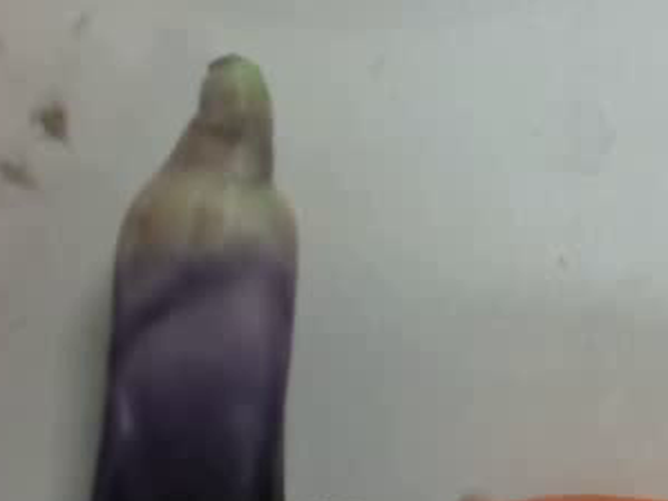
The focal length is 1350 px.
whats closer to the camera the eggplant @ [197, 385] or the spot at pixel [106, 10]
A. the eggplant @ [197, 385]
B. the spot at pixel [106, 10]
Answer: A
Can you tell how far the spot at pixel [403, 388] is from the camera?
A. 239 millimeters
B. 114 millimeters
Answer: A
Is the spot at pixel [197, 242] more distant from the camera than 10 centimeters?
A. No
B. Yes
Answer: B
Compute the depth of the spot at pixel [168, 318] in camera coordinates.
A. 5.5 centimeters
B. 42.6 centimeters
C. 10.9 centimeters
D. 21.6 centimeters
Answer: D
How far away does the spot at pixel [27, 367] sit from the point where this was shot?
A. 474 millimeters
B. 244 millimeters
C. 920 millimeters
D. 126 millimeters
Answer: B
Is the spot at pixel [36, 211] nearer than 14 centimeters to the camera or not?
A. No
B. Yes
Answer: A
